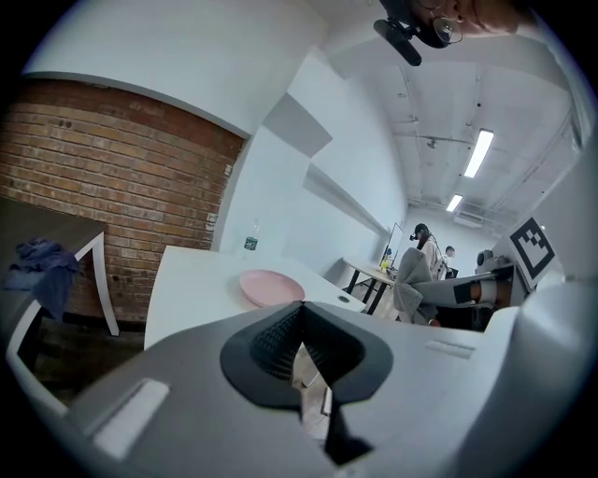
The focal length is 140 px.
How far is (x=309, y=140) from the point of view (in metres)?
0.77

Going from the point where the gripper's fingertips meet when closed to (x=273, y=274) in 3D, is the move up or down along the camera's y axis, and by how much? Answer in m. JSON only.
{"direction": "down", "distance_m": 0.115}

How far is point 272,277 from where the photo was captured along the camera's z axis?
58.7cm

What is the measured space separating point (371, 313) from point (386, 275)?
0.55 m

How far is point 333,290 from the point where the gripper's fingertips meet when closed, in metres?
0.65

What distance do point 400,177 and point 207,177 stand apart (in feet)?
12.54

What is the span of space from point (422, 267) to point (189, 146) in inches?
39.70

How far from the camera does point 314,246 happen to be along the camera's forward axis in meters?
1.54

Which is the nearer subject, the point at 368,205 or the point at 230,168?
the point at 230,168

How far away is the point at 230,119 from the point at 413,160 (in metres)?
3.63

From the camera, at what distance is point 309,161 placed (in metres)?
0.91

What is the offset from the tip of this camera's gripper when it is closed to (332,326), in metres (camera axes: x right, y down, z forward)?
(0.011, 0.001, -0.035)

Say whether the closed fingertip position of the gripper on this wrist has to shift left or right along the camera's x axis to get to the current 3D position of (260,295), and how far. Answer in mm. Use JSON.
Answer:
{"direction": "left", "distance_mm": 149}

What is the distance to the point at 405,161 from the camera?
8.713ft

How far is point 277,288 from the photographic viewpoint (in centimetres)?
54.5

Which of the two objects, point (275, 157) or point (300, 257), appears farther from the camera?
point (300, 257)

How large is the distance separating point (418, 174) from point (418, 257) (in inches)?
166.76

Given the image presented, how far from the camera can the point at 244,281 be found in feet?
1.55

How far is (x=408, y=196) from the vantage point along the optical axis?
4166mm

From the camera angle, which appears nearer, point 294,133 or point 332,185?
point 294,133

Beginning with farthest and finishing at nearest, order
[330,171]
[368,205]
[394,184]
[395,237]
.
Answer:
[395,237] → [394,184] → [368,205] → [330,171]

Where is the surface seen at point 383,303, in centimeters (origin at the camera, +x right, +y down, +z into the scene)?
(169.3, 140.4, 248.3)

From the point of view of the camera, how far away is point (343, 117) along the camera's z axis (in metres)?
1.07

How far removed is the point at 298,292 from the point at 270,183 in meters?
0.60

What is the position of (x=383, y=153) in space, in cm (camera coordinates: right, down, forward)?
(130.7, -130.6, 185.8)

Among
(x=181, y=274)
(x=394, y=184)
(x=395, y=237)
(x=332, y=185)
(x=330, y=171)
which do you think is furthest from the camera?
(x=395, y=237)

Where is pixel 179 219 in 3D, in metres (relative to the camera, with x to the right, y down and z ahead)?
(-0.684, -0.090, 0.649)
